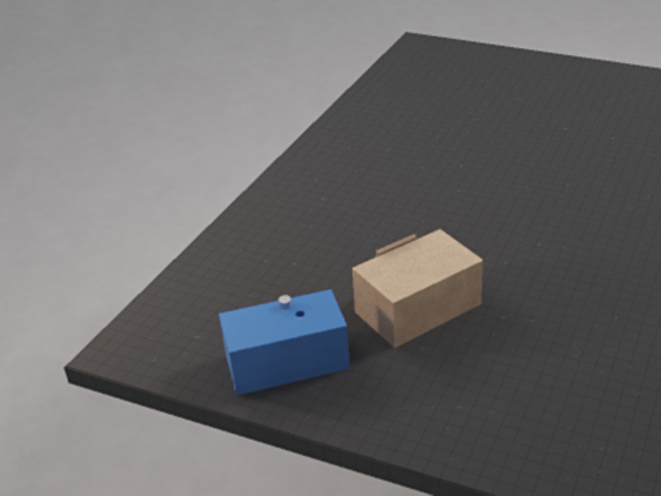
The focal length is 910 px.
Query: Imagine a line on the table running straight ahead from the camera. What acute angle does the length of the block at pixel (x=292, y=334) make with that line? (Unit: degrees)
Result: About 78°.
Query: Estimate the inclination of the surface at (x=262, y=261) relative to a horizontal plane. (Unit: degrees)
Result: About 0°.
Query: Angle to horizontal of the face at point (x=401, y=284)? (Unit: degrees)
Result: About 0°.
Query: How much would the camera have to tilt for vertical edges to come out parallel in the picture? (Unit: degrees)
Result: About 35°.
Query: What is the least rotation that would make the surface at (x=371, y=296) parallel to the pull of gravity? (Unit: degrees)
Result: About 0°.
